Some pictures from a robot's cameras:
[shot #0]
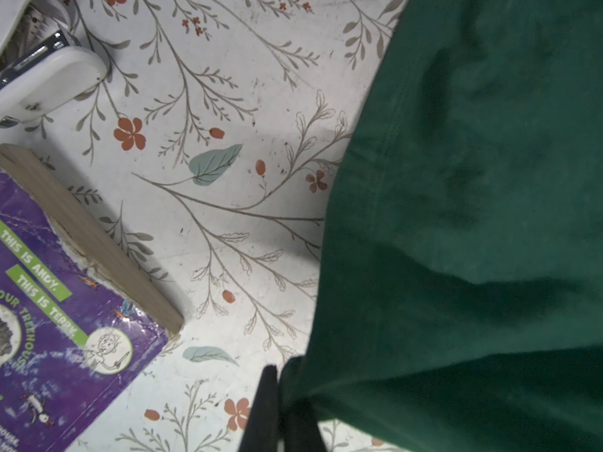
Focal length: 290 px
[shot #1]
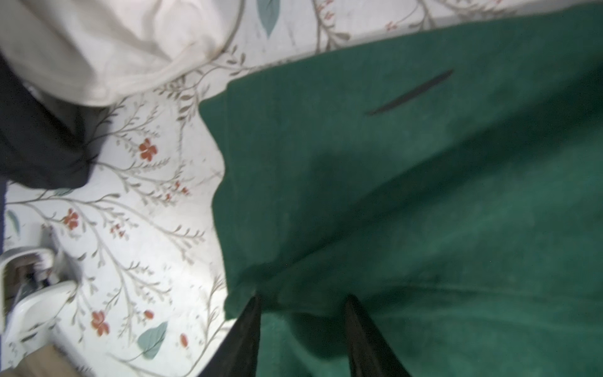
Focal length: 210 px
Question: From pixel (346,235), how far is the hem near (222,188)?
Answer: Somewhere around 7.5 cm.

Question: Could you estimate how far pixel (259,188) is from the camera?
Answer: Approximately 11.5 cm.

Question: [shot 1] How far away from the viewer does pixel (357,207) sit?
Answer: It's about 10.2 cm away.

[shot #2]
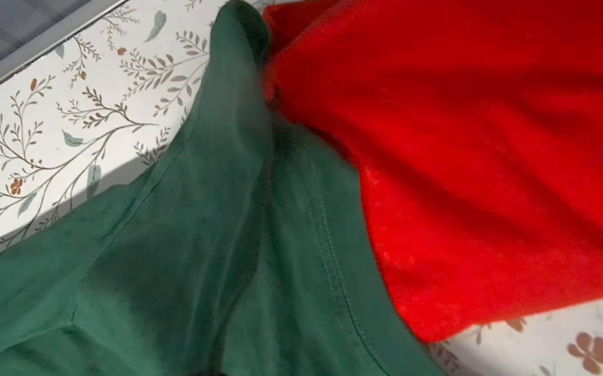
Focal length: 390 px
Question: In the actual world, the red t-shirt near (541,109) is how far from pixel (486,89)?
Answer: It comes to 2.3 cm.

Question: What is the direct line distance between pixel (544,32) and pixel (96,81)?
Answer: Somewhere around 30.5 cm.

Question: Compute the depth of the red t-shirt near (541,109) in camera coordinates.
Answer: About 20.9 cm from the camera.

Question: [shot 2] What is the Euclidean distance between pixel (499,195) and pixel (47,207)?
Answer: Around 32.5 cm.

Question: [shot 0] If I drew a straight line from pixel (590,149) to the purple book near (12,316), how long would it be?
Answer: Approximately 30.5 cm.

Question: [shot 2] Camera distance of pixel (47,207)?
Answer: Maybe 30.0 cm.

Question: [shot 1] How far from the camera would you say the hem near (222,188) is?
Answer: It's roughly 12.3 cm from the lens.

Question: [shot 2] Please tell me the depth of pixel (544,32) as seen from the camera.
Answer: 21.6 cm or so.

